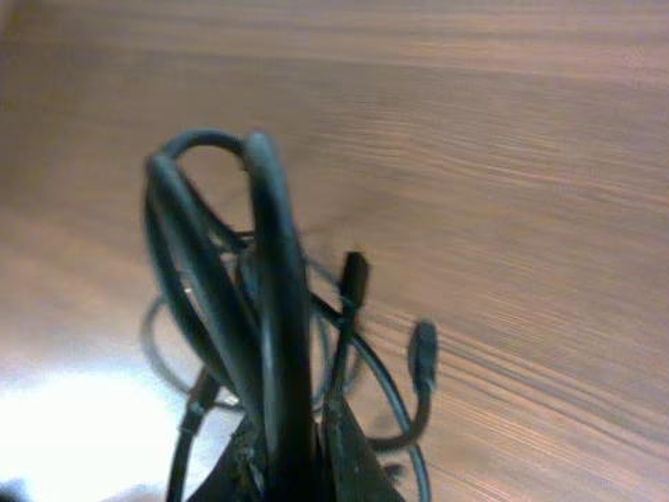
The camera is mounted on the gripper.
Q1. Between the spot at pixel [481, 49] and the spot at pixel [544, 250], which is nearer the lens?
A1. The spot at pixel [544, 250]

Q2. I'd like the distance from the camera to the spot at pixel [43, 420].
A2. About 51.5cm

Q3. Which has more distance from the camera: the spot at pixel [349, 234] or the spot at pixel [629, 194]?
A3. The spot at pixel [349, 234]

